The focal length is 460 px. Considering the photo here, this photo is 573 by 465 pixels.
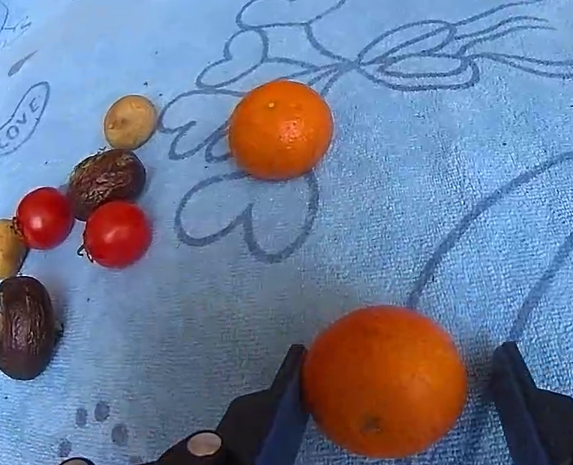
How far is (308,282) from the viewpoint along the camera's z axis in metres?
0.151

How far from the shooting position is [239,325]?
0.149 metres

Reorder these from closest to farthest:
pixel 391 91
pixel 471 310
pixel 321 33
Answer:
pixel 471 310
pixel 391 91
pixel 321 33

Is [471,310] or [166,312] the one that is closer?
[471,310]

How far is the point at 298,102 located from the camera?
0.164 meters

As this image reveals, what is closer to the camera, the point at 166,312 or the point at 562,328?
the point at 562,328

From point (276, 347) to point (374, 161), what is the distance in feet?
0.259

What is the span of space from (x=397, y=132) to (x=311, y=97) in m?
0.039

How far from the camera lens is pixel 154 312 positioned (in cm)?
16.3

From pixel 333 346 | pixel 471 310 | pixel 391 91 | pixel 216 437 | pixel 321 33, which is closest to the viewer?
pixel 216 437

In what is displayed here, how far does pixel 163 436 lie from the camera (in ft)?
0.438

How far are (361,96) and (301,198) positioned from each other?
0.060 m

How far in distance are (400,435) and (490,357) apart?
0.042 meters

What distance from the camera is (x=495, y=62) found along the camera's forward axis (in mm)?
189

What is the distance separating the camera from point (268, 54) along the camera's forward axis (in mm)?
240

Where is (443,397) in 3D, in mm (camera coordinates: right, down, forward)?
(33, 37, 93)

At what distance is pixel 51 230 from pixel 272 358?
12.6cm

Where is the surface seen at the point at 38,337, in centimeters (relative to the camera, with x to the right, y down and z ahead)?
(-9.5, 3.7, 15.2)

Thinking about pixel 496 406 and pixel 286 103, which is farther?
pixel 286 103

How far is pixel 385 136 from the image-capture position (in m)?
0.178

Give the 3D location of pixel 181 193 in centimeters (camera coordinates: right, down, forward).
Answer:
(-4.5, -1.6, 19.5)

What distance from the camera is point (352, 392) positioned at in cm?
9.6

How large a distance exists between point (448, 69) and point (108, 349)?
18.6 centimetres
